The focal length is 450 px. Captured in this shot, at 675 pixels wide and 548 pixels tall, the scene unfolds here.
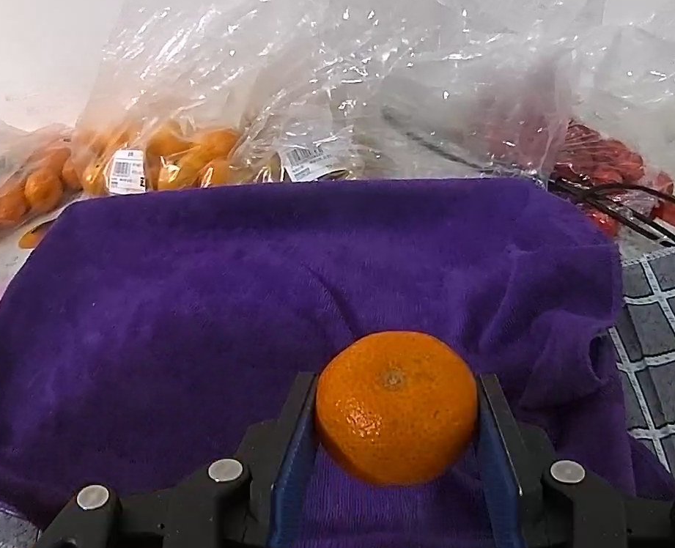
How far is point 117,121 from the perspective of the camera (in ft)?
1.107

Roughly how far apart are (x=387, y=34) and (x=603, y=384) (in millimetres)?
221

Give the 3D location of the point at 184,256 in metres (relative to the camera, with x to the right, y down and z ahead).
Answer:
(-0.101, -0.011, 0.284)

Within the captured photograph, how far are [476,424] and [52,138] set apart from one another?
459 millimetres

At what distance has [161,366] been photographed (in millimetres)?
224

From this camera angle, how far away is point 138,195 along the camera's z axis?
29.0 cm

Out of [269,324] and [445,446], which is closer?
[445,446]

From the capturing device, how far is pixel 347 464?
0.096 m

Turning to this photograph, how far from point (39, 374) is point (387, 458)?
233 millimetres

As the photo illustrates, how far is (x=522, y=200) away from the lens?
0.243 metres

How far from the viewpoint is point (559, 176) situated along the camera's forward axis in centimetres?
27.3

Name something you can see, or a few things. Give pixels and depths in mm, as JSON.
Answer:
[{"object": "large orange", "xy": [397, 407], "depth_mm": 94}]

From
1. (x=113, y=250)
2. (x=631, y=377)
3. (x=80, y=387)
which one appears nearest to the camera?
(x=631, y=377)

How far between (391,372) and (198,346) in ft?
0.517

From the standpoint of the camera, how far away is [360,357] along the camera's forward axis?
0.350 ft

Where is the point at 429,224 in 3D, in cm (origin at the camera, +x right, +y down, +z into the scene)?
(5.5, -2.9, 26.3)

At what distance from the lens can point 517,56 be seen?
0.209m

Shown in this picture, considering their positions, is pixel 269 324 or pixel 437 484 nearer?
pixel 437 484
